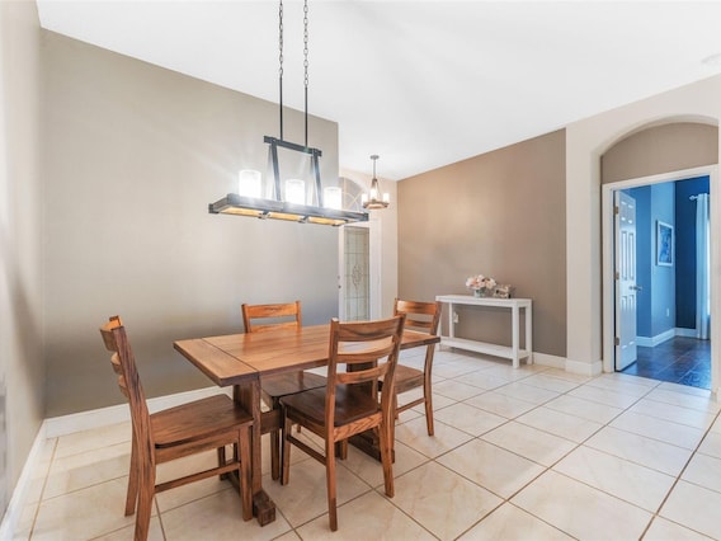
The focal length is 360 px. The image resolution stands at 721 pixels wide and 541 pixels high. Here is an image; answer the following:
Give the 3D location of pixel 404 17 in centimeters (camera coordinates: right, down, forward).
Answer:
(29, -168, 241)

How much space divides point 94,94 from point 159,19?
77cm

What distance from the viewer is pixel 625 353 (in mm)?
4149

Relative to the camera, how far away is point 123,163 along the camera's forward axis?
2.77m

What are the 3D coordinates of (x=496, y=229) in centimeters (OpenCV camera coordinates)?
(181, -55, 483)

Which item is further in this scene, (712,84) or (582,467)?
(712,84)

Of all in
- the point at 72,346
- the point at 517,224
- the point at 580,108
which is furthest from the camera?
the point at 517,224

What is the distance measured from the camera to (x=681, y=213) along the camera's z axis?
20.0 feet

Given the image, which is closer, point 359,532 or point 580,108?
point 359,532

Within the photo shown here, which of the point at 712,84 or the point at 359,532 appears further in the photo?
the point at 712,84

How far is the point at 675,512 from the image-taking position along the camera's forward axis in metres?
1.75

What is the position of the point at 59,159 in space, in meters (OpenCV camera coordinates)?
(-2.14, -0.79, 2.53)

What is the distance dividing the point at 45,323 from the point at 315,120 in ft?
9.72

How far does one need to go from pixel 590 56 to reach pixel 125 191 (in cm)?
377

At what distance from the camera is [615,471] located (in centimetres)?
209

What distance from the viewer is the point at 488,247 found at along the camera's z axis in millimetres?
4942

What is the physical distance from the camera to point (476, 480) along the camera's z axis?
78.5 inches

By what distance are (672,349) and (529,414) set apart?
3.73m

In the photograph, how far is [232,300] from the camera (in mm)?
3274

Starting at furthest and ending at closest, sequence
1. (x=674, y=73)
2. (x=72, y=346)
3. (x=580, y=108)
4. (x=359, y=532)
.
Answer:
(x=580, y=108), (x=674, y=73), (x=72, y=346), (x=359, y=532)

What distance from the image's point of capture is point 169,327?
2.94 meters

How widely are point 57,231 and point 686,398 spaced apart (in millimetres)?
5260

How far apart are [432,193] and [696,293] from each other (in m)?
4.51
